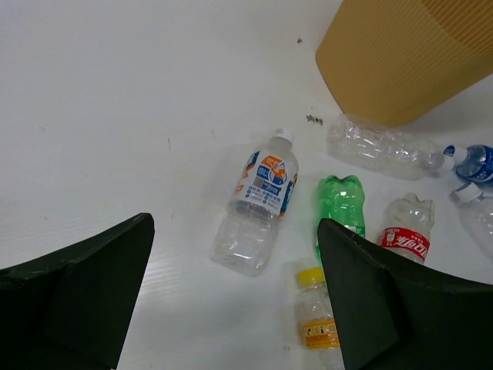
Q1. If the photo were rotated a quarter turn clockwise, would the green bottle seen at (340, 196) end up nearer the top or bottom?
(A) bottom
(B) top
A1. A

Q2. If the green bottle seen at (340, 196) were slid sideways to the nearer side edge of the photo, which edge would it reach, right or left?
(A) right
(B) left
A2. A

